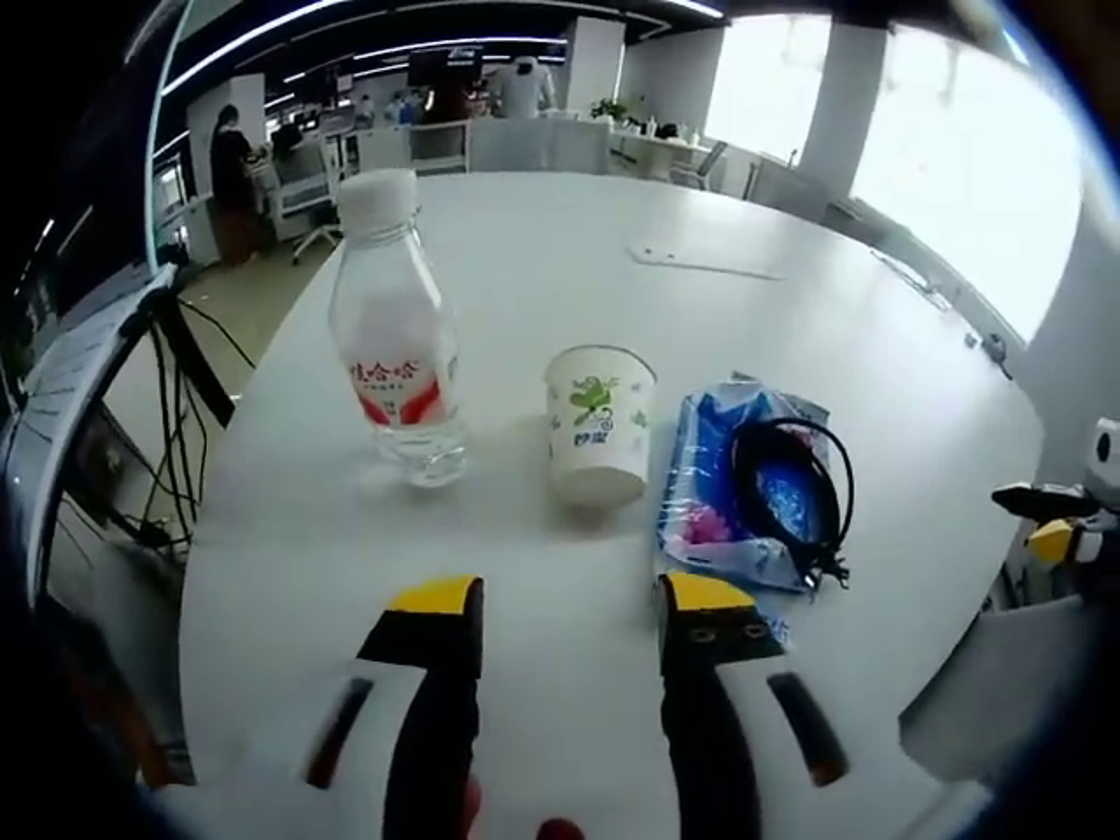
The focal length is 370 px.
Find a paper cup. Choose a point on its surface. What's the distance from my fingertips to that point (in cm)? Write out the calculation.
Where the fingertips would meet: at (564, 559), depth ≈ 12.4 cm
Paper cup: at (601, 385), depth ≈ 20.5 cm
Ahead = object depth − fingertip depth = 20.5 − 12.4 = 8.1 cm
Right of the fingertips ≈ 1.9 cm
Down from the fingertips ≈ -6.8 cm
Total distance = √(ahead² + right² + down²) = √(8.1² + 1.9² + (-6.8)²) = 10.7 cm
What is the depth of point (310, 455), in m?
0.218
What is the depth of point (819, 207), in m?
1.581
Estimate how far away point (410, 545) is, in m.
0.191
